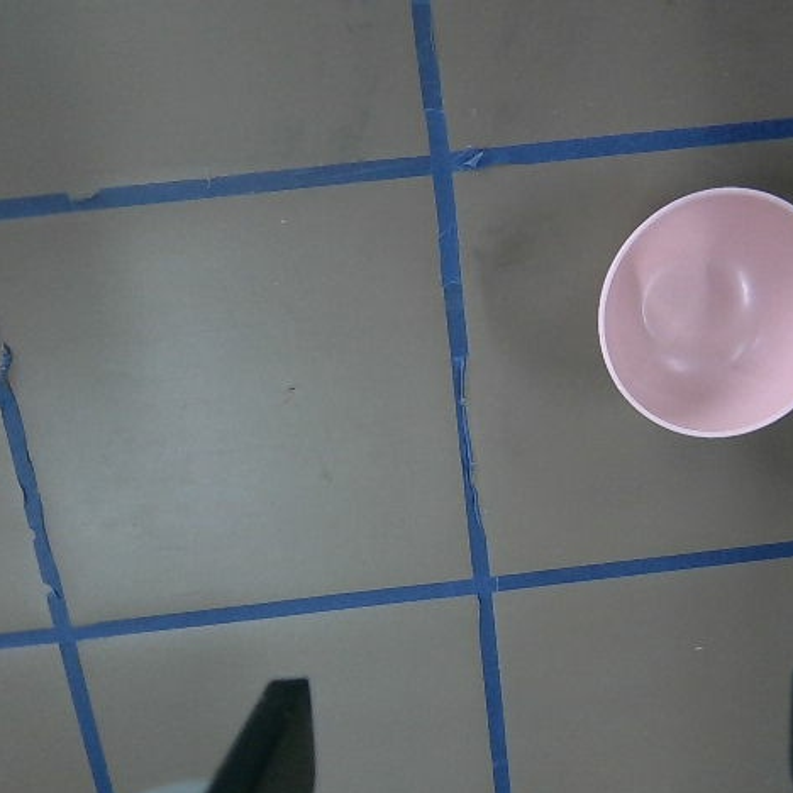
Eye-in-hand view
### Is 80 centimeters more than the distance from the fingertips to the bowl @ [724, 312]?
Yes.

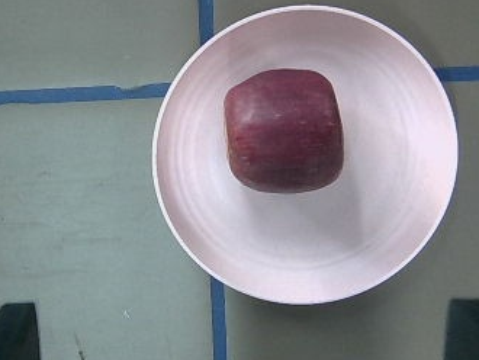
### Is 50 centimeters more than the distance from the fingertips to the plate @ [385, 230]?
Yes.

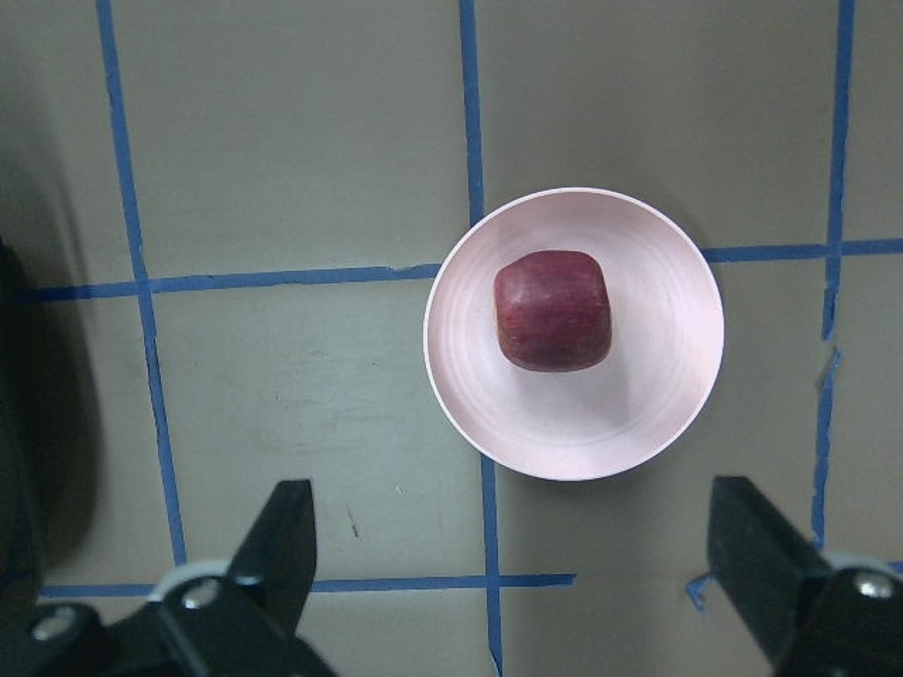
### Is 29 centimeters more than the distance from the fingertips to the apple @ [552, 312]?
Yes.

